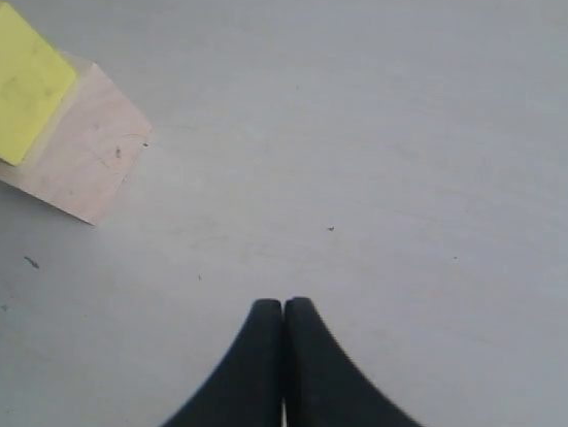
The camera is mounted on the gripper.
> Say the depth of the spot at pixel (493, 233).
Around 29.4 cm.
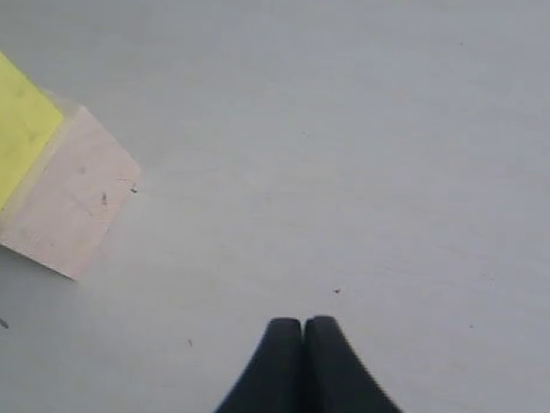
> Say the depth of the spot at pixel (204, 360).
Around 32.3 cm.
